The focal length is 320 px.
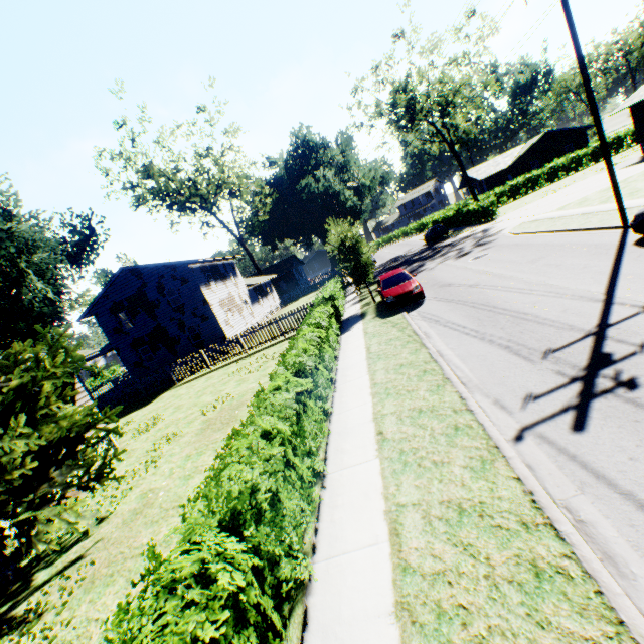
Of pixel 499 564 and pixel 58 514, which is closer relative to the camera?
pixel 499 564

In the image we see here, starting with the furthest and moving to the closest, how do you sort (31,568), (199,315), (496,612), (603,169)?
(603,169), (199,315), (31,568), (496,612)

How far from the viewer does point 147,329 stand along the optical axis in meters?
28.2

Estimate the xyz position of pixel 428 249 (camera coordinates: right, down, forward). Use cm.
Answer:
(1141, -784, 3459)

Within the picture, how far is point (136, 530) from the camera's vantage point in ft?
25.1

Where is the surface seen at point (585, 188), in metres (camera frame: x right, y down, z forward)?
(21.12, -10.70, 25.84)

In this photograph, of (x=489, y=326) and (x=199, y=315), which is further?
(x=199, y=315)

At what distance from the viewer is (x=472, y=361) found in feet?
26.6

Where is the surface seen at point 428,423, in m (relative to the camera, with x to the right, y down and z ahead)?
(2.10, 2.00, 6.38)

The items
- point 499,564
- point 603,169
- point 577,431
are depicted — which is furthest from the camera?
point 603,169

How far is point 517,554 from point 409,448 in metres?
2.48

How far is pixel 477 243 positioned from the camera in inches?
953

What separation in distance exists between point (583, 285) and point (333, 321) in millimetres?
9778

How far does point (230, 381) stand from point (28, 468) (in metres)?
10.9

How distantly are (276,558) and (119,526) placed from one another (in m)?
6.53

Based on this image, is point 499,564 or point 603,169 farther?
point 603,169

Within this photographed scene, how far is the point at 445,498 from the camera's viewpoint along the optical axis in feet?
15.1

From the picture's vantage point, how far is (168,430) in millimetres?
14281

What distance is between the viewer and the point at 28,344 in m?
10.7

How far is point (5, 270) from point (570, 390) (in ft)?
112

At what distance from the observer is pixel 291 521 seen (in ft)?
15.3

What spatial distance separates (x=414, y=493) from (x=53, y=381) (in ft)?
29.0

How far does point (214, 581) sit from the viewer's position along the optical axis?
10.7 ft
